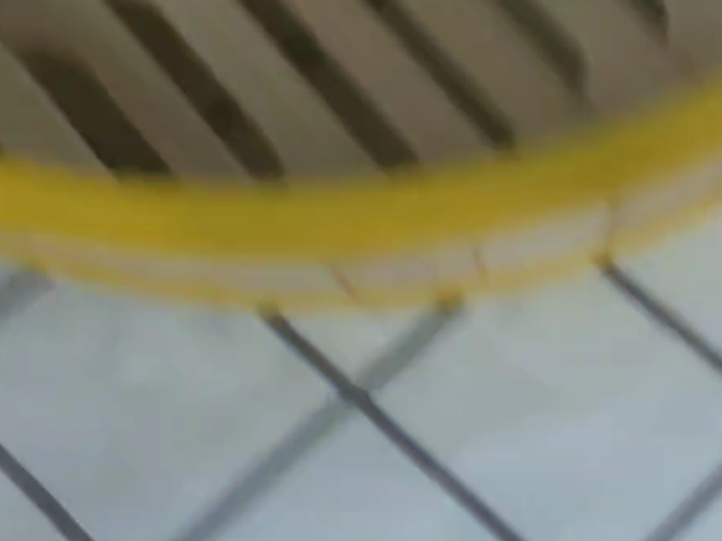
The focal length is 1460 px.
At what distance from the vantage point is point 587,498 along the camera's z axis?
21.4 centimetres

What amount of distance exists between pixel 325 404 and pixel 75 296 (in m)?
0.042

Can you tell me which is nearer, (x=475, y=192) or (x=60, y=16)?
(x=475, y=192)

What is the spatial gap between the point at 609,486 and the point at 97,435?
7.6 cm

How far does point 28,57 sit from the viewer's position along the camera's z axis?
23.4cm

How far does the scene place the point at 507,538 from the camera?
0.214m

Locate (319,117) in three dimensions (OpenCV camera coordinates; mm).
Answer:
(-6, -23, 226)

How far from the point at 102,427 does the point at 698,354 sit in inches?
3.51

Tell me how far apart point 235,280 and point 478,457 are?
0.159 ft

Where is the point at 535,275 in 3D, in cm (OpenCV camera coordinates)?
(2.6, 0.1, 22.2)

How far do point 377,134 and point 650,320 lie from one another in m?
0.051

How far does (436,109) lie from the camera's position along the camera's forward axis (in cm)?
22.4

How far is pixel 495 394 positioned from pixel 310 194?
66 mm

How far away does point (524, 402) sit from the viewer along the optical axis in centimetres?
21.9

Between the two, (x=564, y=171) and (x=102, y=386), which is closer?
(x=564, y=171)

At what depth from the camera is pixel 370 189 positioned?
0.541ft

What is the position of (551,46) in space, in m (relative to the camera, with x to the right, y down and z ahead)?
(0.030, -0.036, 0.230)

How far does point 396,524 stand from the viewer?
0.216 m

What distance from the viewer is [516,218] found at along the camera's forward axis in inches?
6.50

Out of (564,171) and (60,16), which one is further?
(60,16)

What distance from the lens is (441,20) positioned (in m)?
0.228
